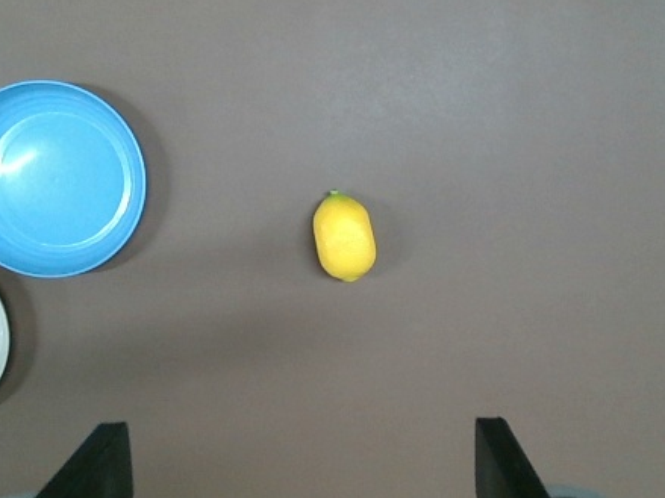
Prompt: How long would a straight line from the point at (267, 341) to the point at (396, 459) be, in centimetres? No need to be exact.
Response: ~20 centimetres

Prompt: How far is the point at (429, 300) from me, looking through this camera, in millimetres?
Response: Somewhere near 636 millimetres.

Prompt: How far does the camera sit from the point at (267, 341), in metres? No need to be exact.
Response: The depth is 0.64 metres.

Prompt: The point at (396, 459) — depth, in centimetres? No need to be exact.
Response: The depth is 66 centimetres.

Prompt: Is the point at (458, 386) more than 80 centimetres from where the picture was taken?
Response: no

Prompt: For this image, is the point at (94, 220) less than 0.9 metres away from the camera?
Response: yes

